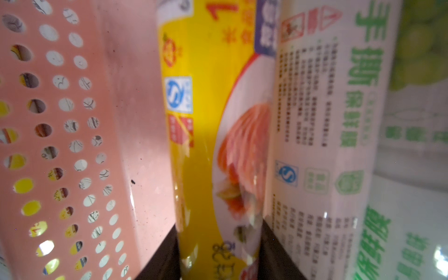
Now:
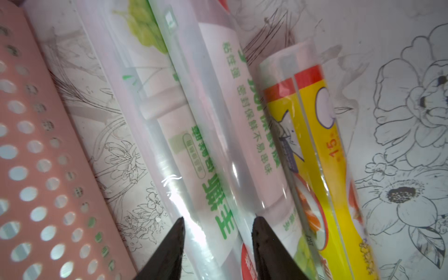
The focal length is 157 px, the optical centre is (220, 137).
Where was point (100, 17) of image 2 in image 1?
out of view
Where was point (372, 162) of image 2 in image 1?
out of view
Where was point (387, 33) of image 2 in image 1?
out of view
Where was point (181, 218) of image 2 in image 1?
moved
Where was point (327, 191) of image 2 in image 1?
moved
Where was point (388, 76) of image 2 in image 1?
out of view
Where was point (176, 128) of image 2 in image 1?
out of view
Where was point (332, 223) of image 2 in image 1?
moved
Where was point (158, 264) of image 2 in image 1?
on the gripper
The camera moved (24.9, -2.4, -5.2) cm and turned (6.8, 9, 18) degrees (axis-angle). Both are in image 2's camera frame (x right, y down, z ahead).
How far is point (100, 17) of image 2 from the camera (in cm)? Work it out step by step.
Match in image 1: out of view, so can't triangulate
Depth ≈ 9.2 cm
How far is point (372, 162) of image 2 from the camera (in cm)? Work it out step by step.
Match in image 1: out of view, so can't triangulate
Depth ≈ 13.9 cm
